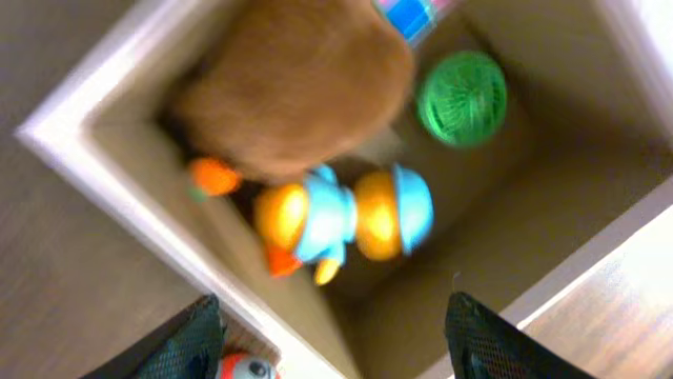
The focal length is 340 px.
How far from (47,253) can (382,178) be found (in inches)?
9.24

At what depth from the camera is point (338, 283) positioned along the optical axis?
0.817 ft

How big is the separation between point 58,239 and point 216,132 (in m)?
0.165

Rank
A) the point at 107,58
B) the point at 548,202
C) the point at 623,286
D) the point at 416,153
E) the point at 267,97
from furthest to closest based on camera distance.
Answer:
the point at 623,286, the point at 416,153, the point at 548,202, the point at 267,97, the point at 107,58

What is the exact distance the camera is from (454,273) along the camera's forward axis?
20.5 centimetres

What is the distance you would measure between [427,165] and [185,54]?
161 mm

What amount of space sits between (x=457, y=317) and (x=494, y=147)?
0.178 metres

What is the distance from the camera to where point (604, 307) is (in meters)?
0.279

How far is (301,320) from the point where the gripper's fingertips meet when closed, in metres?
0.080

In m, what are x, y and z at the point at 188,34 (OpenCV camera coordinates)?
(-0.059, -0.061, 0.133)

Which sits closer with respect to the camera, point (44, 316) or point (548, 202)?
point (548, 202)

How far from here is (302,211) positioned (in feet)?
0.597

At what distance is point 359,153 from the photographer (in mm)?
230

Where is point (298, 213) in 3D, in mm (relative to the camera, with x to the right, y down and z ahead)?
(-21, 12, 182)

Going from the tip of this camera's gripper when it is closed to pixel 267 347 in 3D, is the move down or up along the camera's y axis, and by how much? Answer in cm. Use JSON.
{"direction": "down", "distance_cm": 8.8}

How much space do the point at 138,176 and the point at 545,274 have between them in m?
0.182

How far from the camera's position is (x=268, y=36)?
0.460 feet

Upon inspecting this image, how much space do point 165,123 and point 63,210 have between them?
0.109m

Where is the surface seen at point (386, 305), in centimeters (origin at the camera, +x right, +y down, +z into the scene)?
(3.2, 7.6, 22.6)

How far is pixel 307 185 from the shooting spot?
0.187m

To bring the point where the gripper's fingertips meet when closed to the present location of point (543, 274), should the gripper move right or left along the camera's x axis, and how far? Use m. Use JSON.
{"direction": "right", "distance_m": 0.097}

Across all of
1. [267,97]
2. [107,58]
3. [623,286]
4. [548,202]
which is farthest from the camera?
[623,286]

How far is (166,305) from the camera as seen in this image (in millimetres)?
249

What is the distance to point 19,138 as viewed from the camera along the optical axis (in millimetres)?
215

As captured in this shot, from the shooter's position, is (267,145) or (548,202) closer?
(267,145)

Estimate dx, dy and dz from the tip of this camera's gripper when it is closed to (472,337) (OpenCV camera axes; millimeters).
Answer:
(32, 0, -17)

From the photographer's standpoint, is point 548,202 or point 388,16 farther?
point 548,202
